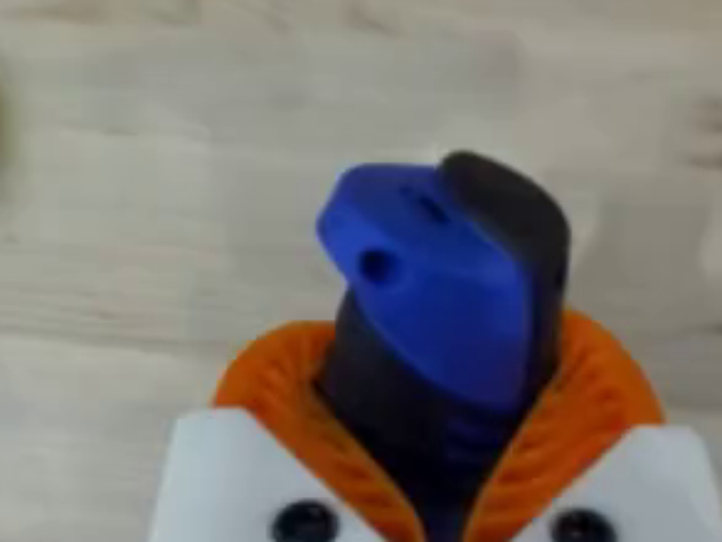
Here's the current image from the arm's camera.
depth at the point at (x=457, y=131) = 37 cm
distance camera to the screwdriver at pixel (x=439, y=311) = 16 cm
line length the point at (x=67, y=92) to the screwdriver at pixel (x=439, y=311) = 30 cm
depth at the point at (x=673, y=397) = 34 cm
